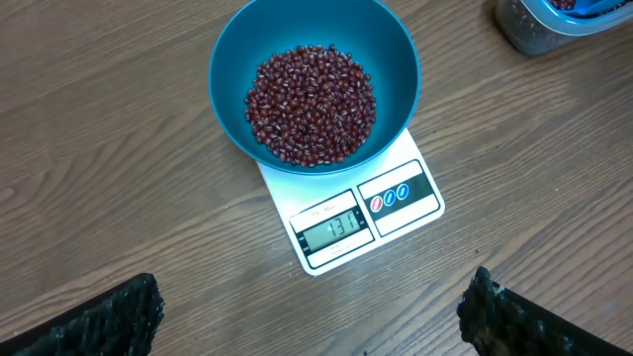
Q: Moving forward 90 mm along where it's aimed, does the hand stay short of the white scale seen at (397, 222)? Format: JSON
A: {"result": true}
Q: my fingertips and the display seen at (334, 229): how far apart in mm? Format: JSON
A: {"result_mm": 218}
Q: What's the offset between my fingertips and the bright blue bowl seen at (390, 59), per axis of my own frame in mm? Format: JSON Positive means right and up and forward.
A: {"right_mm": 66, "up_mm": 41, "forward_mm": 235}
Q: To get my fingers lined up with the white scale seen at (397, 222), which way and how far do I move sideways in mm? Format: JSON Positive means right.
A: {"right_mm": 78}
